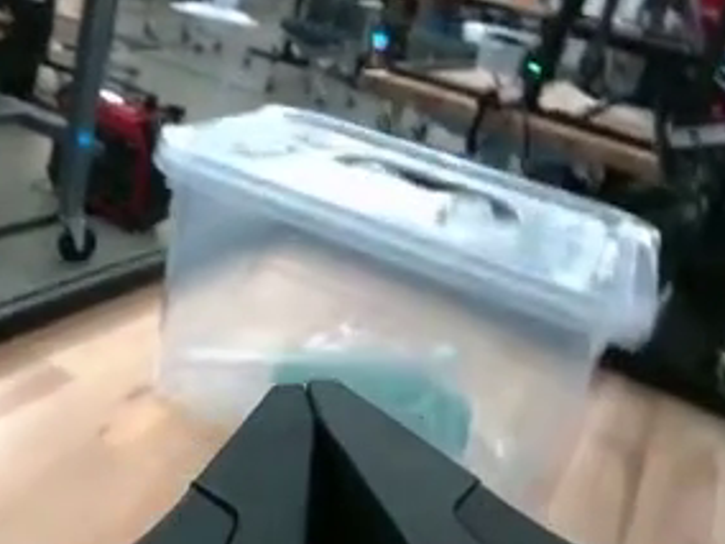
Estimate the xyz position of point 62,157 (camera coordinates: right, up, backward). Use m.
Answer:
(-0.912, 0.350, -2.409)

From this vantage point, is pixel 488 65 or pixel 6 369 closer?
pixel 6 369

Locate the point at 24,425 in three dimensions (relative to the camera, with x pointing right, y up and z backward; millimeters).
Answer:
(-182, -83, -421)

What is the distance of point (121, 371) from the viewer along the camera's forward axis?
0.500m

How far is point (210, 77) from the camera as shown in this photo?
4865mm

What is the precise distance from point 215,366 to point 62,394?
9.0 cm

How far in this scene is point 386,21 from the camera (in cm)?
529.2

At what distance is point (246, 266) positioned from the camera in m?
0.440

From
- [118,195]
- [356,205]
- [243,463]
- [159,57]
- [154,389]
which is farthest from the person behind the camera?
[159,57]

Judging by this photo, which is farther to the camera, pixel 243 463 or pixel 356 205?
pixel 356 205

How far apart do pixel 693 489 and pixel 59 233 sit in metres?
2.396

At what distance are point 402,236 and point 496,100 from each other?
1.876m

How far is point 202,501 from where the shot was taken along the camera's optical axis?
6.9 centimetres

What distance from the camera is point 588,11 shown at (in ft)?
8.030

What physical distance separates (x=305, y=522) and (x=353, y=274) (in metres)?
0.351

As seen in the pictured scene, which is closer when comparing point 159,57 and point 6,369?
point 6,369

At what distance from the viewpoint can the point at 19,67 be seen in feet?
11.070

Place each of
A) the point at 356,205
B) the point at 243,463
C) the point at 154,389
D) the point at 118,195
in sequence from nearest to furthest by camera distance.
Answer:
the point at 243,463, the point at 356,205, the point at 154,389, the point at 118,195

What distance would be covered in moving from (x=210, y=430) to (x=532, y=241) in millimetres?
206

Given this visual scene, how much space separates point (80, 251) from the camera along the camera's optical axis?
8.151ft

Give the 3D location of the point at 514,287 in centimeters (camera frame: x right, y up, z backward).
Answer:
(6.6, -0.7, -38.6)

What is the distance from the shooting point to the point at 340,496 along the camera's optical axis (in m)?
0.084

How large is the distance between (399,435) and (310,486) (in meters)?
0.015
